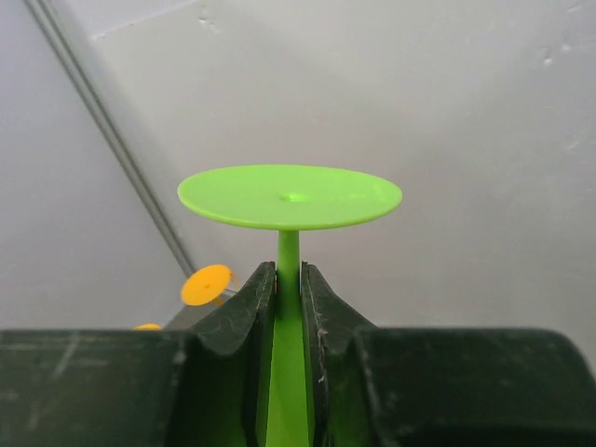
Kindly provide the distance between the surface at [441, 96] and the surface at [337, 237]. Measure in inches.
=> 10.8
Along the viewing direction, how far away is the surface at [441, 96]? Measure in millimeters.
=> 374
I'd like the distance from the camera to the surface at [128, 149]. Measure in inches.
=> 30.8
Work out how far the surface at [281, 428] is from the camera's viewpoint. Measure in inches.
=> 5.3
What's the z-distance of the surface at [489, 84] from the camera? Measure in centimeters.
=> 34.3
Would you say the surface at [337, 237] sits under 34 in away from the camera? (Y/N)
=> Y.
